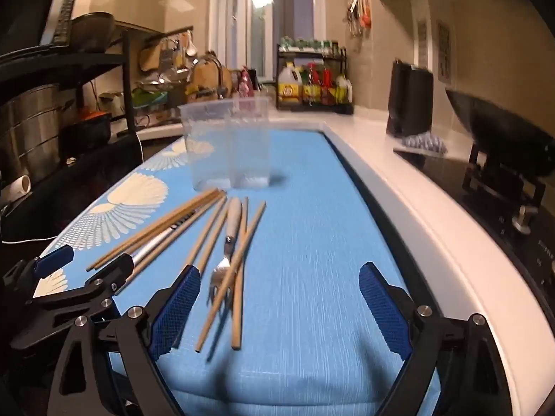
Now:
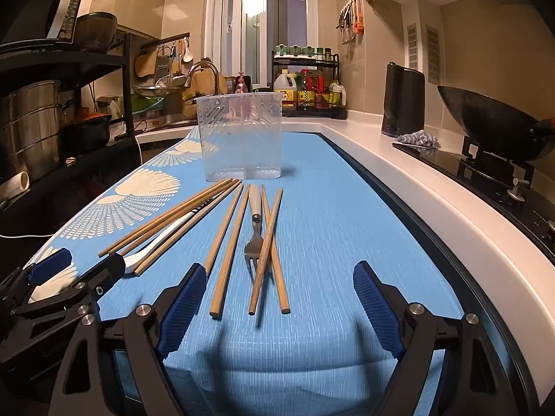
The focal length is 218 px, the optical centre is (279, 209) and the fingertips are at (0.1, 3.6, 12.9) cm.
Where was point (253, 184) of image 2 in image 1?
[236, 197]
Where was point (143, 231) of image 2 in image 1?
[125, 247]
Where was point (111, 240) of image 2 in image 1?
[98, 254]
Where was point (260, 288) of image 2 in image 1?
[216, 322]
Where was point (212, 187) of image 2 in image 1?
[197, 198]
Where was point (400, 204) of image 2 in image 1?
[389, 228]
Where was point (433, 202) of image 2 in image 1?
[421, 237]
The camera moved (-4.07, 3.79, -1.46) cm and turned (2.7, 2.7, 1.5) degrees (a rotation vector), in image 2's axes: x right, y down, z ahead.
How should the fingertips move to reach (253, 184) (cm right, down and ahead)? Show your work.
Same point in image 1: (236, 197)
Lens distortion: small
With the camera's turn undone = (236, 197) rotated by (-2.7, -2.7, -1.5) degrees = (225, 208)
Shift in x = 225 - 253 = -28 px
Pixels from centre = 225 - 279 = -54 px
Depth = (focal length * move right - pixels from centre * move ahead) / shift = (218 * (-4.07) - (-54) * (-1.46)) / (-28) = (-887.26 - 78.84) / (-28) = -966.1 / (-28) = 34.5 cm
Right of the camera = (x - centre x) * depth / focal length = (253 - 279) * 34.5 / 218 = -4.1 cm
Down from the camera = (y - centre y) * depth / focal length = (184 - 209) * 34.5 / 218 = -4.0 cm
Offset = (right, down, depth) - fingertips = (-4.1, -4.0, 34.5) - (0.1, 3.6, 12.9) = (-4.2, -7.6, 21.6) cm
If I closed now, would that point be between the fingertips? no
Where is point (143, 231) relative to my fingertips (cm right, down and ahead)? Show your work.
Same point in image 1: (125, 247)
Lens distortion: too large to triangulate
Estimated depth ~ 23.3 cm
Right of the camera ~ -16.9 cm
Down from the camera ~ 2.7 cm
Offset = (right, down, depth) - fingertips = (-16.9, 2.7, 23.3) - (0.1, 3.6, 12.9) = (-17.0, -0.9, 10.4) cm
If I closed now, would that point be between the fingertips? no
